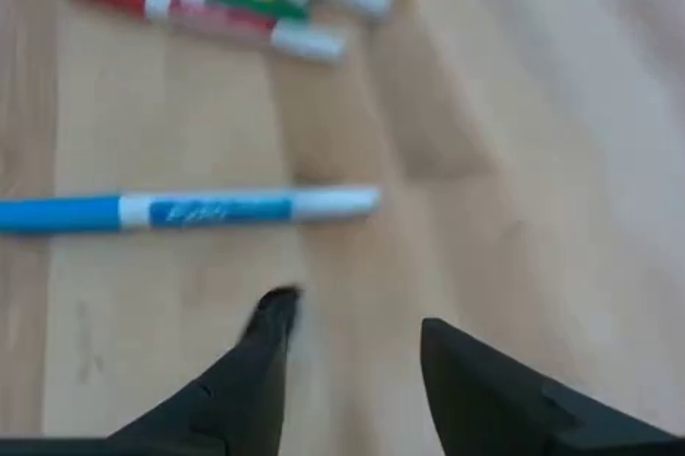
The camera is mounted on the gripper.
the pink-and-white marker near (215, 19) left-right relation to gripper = left
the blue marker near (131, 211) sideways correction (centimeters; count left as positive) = 7
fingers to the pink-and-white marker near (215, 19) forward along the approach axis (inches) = 5
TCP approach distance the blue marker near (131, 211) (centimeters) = 6
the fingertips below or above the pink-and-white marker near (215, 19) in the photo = below
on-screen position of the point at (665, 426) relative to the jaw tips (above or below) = below
